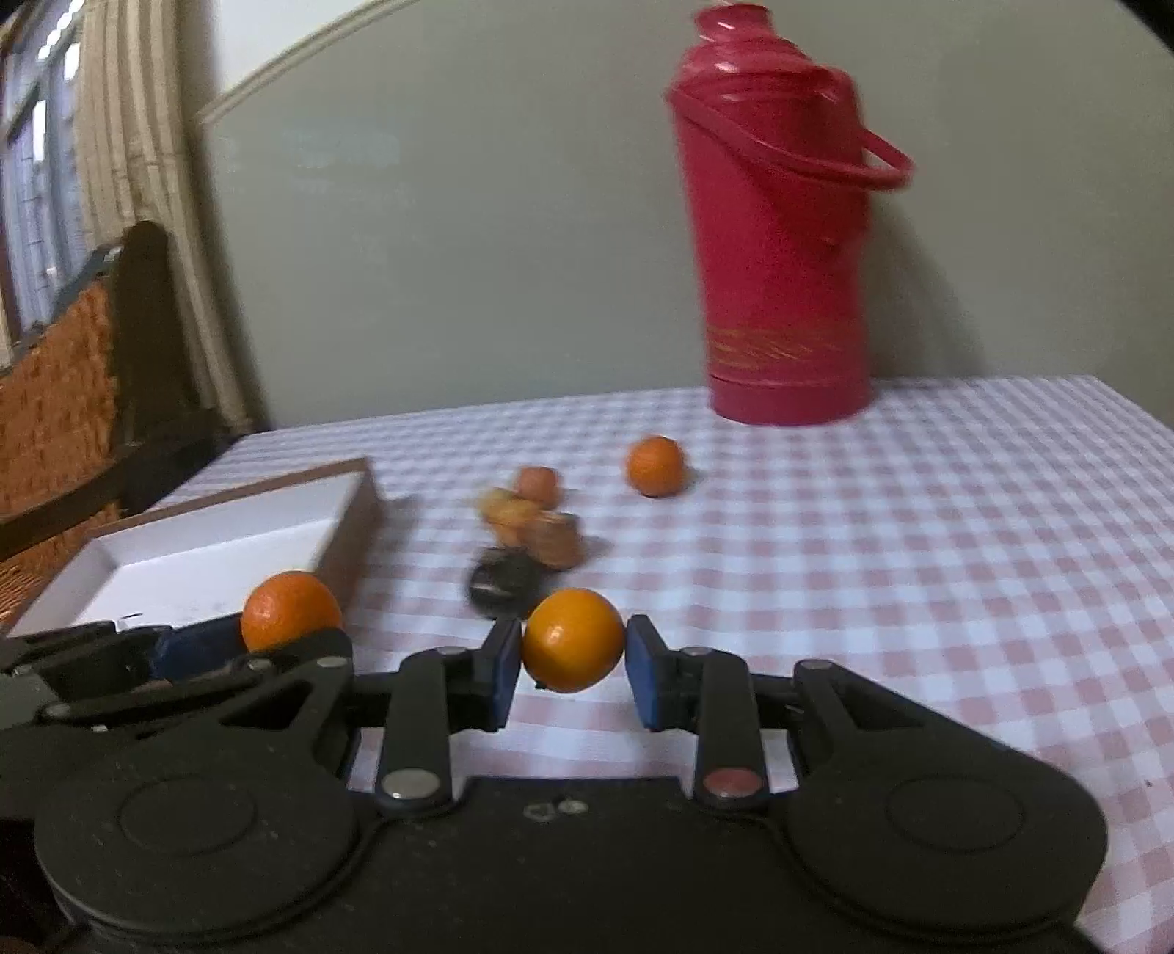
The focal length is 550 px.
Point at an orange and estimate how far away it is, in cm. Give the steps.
Pixel: (572, 643)
Endpoints: (573, 588), (573, 691)
Size in pixels = 691 - 588 = 103 px
Actual size ≈ 2.7 cm
Depth = focal length · actual size / size in pixels = 550 · 2.7 / 103 = 14.4 cm
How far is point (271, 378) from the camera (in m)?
0.754
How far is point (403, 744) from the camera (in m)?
0.065
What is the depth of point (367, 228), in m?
0.599
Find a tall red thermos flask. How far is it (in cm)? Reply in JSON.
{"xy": [752, 104], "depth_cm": 30.9}
